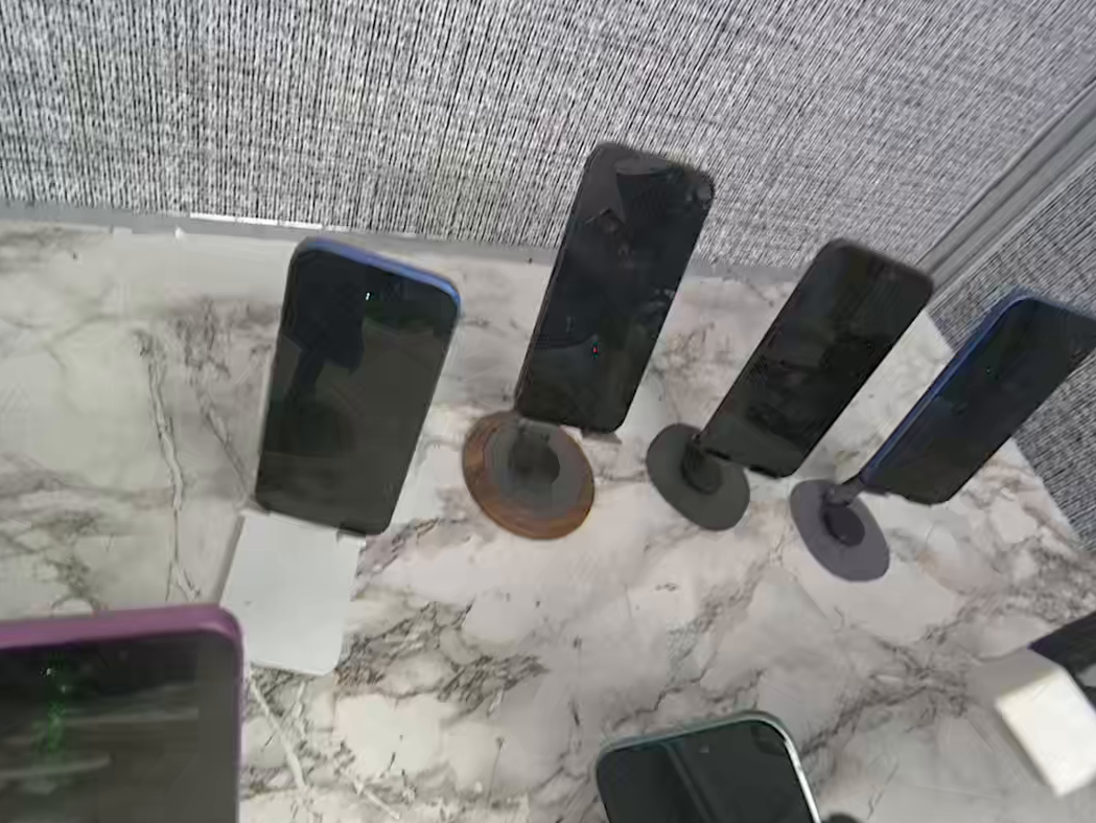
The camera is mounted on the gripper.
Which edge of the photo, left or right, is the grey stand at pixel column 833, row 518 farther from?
Left

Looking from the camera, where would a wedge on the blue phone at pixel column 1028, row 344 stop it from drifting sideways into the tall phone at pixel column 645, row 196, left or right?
Left

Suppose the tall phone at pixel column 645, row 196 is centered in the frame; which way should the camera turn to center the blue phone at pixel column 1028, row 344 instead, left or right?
Right

